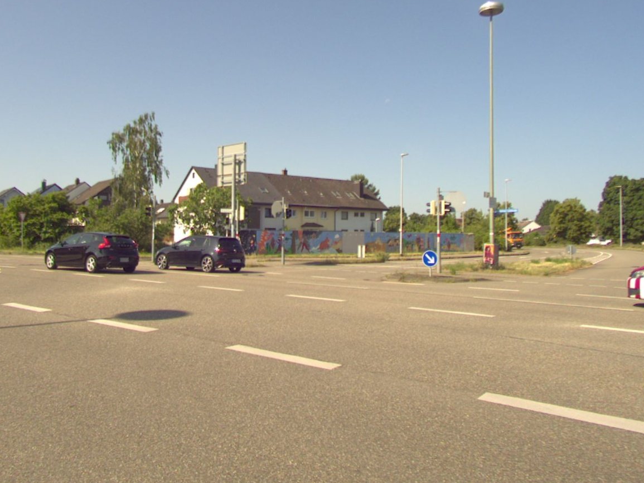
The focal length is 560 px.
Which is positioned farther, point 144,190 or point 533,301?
point 144,190

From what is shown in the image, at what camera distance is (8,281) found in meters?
14.4

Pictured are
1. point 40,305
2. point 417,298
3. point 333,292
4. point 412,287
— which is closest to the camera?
point 40,305

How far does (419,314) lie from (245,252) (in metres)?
11.3

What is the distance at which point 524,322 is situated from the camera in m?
9.51

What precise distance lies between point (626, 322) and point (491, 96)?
19136 millimetres

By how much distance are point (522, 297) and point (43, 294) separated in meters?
11.5

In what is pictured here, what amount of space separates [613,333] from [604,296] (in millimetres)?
7981

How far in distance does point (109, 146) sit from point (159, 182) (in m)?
6.46

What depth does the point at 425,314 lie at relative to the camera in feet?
32.5

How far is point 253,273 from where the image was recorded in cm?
2158

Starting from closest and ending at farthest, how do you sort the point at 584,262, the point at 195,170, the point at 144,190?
the point at 584,262 → the point at 144,190 → the point at 195,170

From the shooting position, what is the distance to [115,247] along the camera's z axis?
17515 mm

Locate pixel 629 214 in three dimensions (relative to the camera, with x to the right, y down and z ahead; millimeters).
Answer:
(42356, -3825, 83839)

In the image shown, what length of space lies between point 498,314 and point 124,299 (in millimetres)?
7167

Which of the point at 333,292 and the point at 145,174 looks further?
the point at 145,174

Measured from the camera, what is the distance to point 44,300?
10581mm

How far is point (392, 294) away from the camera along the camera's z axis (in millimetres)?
14313

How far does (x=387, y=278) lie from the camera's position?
22003 mm

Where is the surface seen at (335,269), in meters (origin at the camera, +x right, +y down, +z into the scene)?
(0.58, 1.32, 27.27)

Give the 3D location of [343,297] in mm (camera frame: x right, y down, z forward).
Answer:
(450, 1239, 12939)

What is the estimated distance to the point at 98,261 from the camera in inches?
700

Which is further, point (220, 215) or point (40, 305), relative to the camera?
point (220, 215)
